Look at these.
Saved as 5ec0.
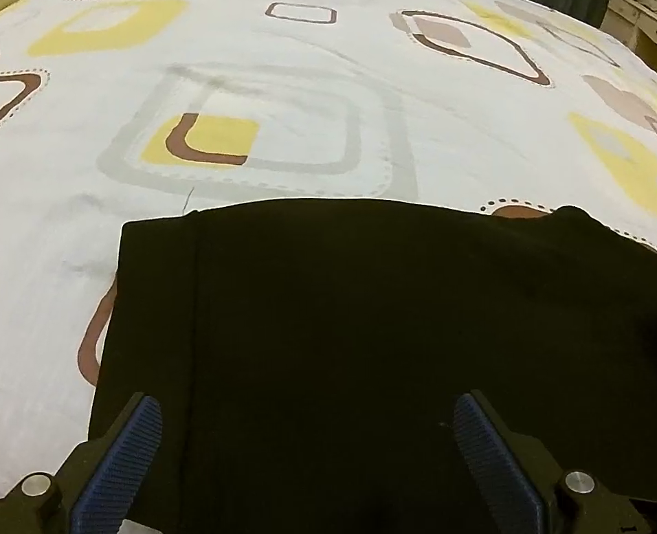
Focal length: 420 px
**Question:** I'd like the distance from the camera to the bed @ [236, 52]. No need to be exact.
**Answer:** 425 millimetres

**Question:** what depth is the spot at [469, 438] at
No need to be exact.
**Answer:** 102 millimetres

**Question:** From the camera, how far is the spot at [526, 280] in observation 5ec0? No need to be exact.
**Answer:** 222 millimetres

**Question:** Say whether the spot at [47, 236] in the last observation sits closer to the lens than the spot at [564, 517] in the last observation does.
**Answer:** nope

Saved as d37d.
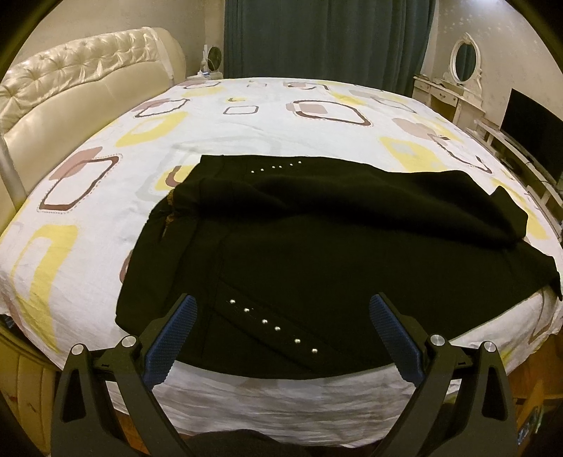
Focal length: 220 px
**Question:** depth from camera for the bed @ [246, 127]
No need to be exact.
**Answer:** 468 millimetres

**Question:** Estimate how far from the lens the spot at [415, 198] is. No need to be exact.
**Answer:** 244 millimetres

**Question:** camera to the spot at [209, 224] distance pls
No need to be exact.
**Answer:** 234 millimetres

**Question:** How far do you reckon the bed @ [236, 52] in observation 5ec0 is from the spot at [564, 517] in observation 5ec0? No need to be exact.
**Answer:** 488 millimetres

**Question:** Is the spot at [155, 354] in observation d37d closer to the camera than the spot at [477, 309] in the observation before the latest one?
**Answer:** yep

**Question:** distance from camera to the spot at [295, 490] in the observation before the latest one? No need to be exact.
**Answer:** 136 millimetres

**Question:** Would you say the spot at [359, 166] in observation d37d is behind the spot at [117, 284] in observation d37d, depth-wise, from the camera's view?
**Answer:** yep

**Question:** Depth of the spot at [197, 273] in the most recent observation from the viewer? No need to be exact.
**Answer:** 190 millimetres

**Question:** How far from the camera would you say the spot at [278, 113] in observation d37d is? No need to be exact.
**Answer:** 556 millimetres

